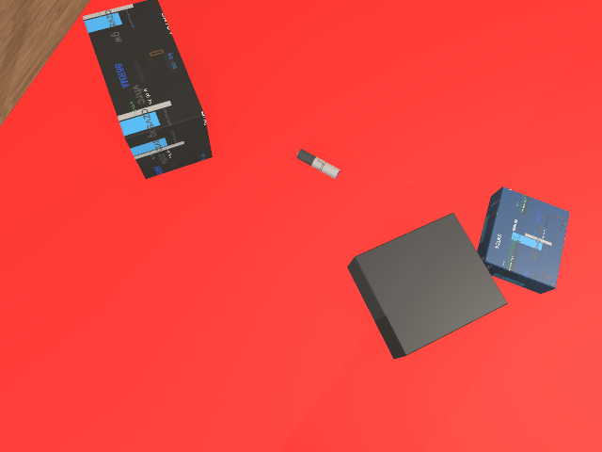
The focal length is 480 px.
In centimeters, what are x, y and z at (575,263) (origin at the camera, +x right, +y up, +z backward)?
(26.8, -3.6, -47.2)

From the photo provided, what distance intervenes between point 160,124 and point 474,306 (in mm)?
303

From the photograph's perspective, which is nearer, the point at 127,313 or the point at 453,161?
the point at 127,313

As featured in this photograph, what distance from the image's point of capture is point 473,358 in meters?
0.433

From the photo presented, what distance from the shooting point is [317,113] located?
19.75 inches

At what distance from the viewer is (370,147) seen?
49.4cm

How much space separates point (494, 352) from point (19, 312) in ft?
1.371

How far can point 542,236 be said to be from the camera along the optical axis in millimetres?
449

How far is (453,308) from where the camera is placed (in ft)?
1.336

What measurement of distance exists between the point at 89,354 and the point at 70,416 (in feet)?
0.162

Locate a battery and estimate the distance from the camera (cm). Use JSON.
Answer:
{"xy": [318, 163], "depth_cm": 47.1}

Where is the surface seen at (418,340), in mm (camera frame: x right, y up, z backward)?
(96, -94, -396)

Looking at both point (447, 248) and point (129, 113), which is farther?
point (447, 248)

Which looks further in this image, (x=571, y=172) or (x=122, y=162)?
(x=571, y=172)

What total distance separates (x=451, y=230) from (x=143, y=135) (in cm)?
27.6

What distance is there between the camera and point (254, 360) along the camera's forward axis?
0.415m

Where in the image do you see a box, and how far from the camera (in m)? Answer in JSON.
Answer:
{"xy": [424, 285], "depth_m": 0.411}

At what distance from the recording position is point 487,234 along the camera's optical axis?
45.4 cm

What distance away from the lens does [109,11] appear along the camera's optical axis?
42.6cm
